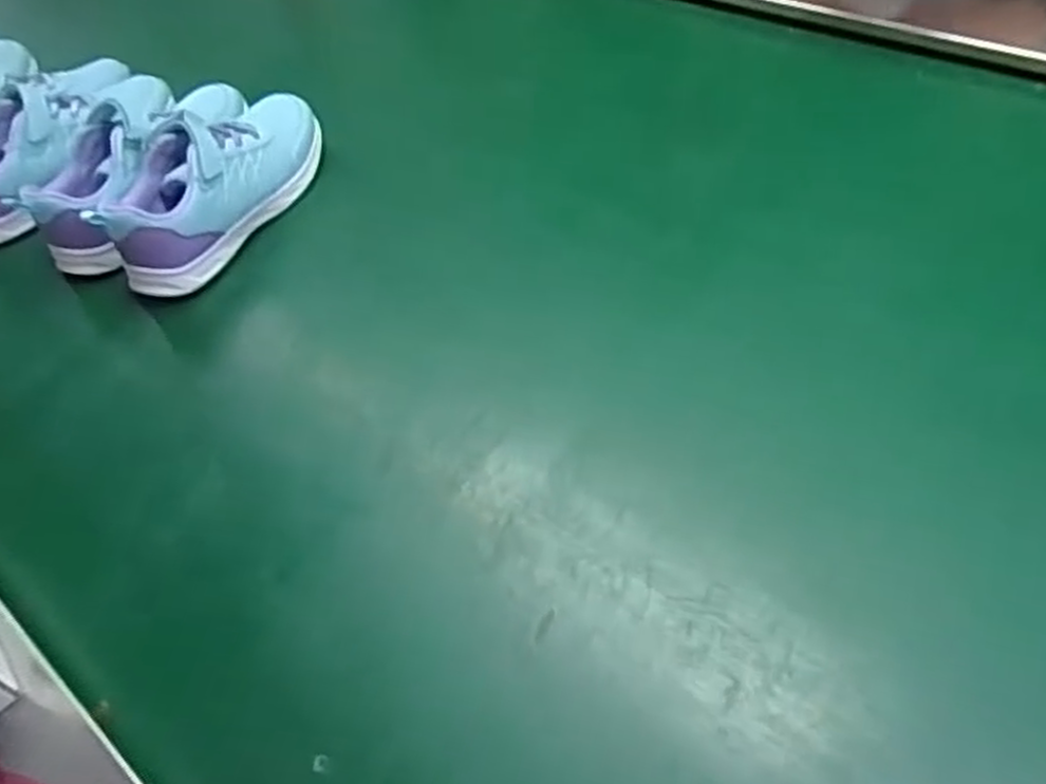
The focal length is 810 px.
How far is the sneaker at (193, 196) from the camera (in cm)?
67.5
